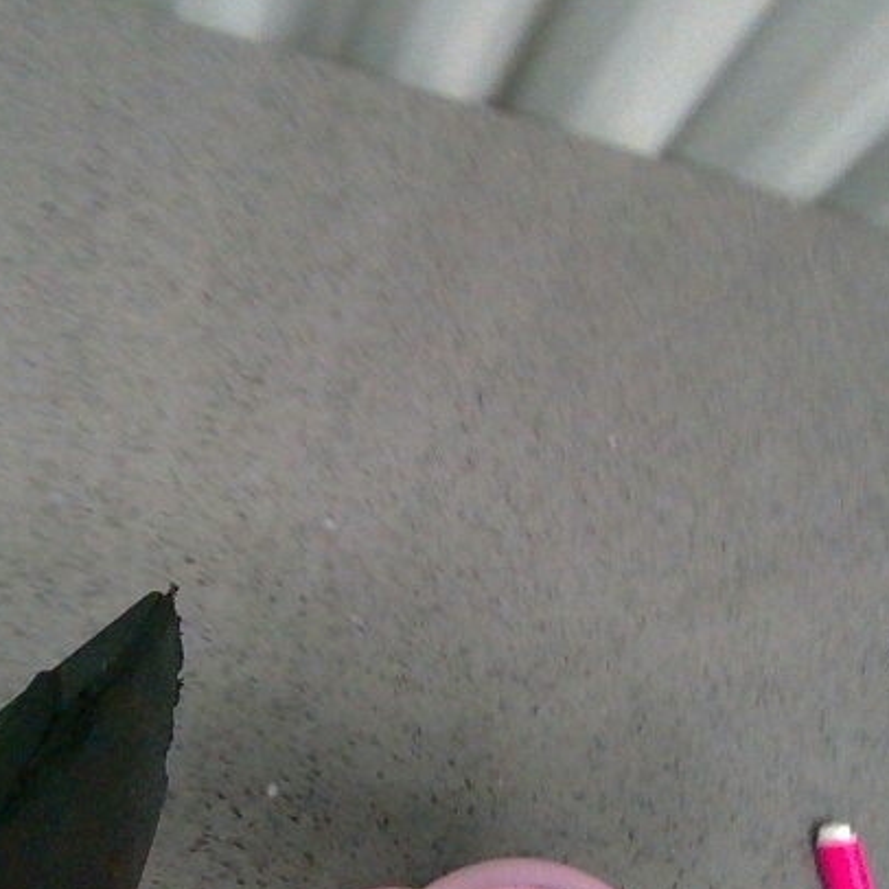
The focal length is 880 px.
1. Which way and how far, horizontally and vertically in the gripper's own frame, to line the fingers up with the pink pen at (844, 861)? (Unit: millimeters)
The gripper should go 140 millimeters right and 235 millimeters down.
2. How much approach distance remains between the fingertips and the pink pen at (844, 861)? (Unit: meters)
Around 0.122 meters to go.
